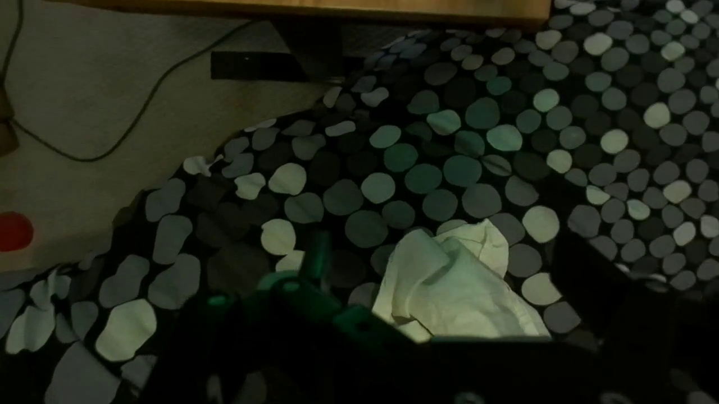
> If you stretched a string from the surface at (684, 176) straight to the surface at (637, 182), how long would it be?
I'd say 5.8 centimetres.
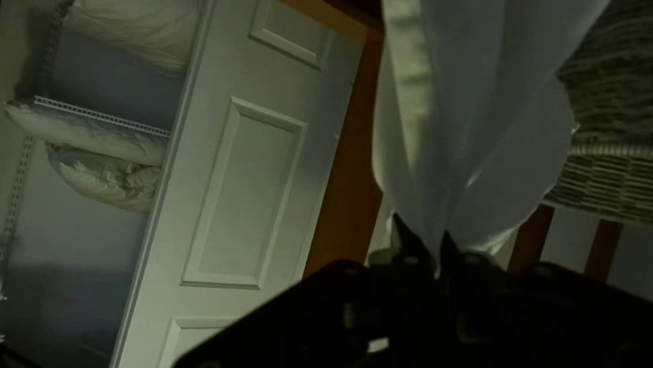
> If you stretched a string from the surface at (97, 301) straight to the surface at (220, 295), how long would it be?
I'd say 60.7 centimetres.
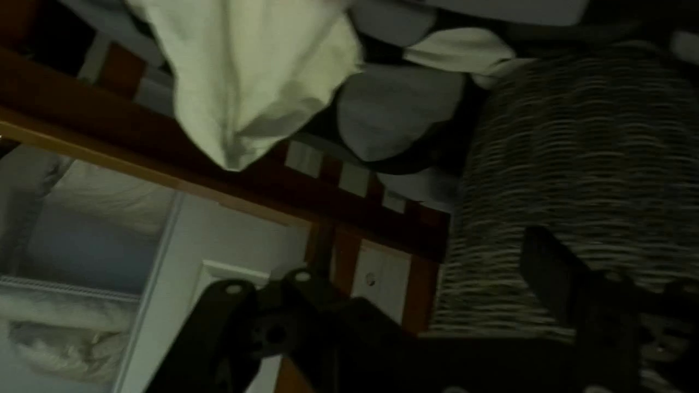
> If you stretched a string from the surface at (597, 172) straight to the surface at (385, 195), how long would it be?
I'd say 36.5 centimetres.
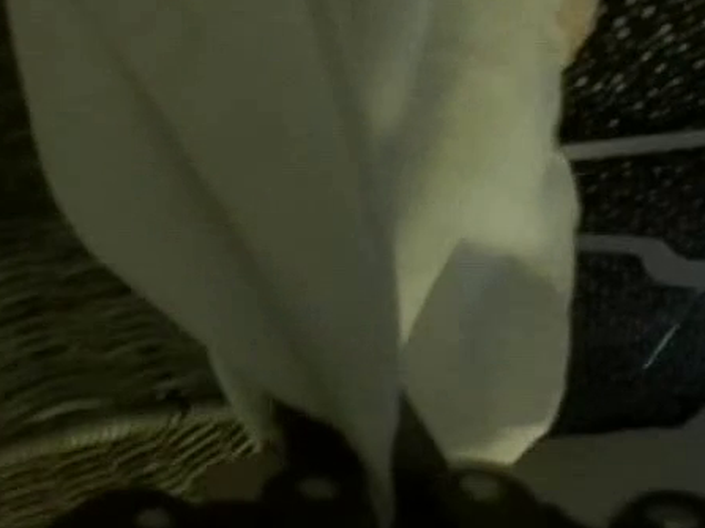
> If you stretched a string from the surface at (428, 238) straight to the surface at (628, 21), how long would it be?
I'd say 44.6 centimetres.
